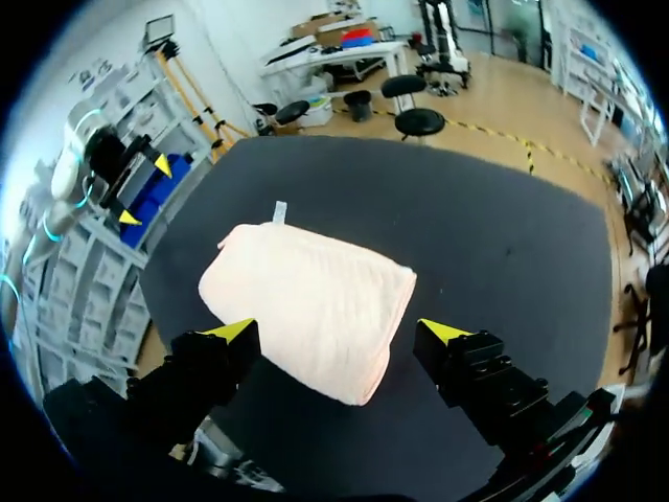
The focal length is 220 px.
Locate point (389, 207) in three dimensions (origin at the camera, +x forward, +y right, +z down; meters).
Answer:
(0.361, 0.084, -0.069)

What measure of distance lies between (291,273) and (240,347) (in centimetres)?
23.9

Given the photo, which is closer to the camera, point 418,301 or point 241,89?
point 418,301

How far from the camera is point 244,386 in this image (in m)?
0.288

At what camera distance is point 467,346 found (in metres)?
0.066

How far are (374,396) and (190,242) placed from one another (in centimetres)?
59.5

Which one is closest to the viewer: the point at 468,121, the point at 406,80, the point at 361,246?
the point at 361,246

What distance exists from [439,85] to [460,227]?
242.3 cm

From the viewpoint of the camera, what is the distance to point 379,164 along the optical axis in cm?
42.0

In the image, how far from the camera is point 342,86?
2384 millimetres

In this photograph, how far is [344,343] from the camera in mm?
239

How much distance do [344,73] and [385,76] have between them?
0.539 meters

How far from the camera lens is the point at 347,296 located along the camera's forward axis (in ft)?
0.887

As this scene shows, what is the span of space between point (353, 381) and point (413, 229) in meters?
0.232

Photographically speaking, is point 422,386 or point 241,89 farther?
point 241,89

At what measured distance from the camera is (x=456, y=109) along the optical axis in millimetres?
1547

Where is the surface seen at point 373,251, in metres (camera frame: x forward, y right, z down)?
(0.331, 0.051, 0.004)

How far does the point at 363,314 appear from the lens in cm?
25.0

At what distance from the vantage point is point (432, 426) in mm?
184

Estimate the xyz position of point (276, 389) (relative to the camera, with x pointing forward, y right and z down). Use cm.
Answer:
(27.2, -9.5, 21.1)

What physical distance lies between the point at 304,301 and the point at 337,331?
63 millimetres

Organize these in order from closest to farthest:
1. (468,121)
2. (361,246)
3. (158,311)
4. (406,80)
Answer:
(361,246) < (158,311) < (406,80) < (468,121)
